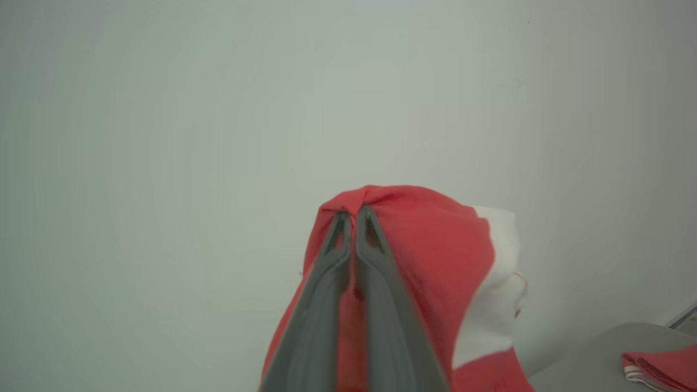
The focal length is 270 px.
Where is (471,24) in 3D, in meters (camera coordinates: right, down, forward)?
(0.246, -0.371, 0.520)

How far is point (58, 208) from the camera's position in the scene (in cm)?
31.6

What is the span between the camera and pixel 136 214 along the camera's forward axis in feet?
1.125

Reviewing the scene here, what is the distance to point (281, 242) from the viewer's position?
0.404 metres

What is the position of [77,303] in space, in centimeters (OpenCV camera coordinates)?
(-35.7, 12.5, 32.7)

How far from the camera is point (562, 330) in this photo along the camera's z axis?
639 millimetres

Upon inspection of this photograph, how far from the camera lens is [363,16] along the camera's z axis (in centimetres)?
45.9

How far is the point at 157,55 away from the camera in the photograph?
0.365 m

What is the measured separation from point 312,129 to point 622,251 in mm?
947

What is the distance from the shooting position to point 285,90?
408 millimetres

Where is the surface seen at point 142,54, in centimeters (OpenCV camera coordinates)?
(-29.5, -22.0, 36.2)

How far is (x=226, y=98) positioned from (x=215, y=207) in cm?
16.1

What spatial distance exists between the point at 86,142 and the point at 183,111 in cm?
12.7

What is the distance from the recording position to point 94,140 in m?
0.333

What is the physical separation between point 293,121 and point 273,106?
1.40 inches

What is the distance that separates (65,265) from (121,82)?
25.6 centimetres

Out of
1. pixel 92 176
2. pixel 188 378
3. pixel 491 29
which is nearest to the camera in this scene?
pixel 92 176

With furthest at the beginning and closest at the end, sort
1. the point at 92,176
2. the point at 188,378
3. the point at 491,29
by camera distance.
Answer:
the point at 491,29 → the point at 188,378 → the point at 92,176

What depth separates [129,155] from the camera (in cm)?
34.1

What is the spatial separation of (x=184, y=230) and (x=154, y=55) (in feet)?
0.837

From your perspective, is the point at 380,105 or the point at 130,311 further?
the point at 380,105

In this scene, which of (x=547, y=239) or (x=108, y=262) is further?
(x=547, y=239)
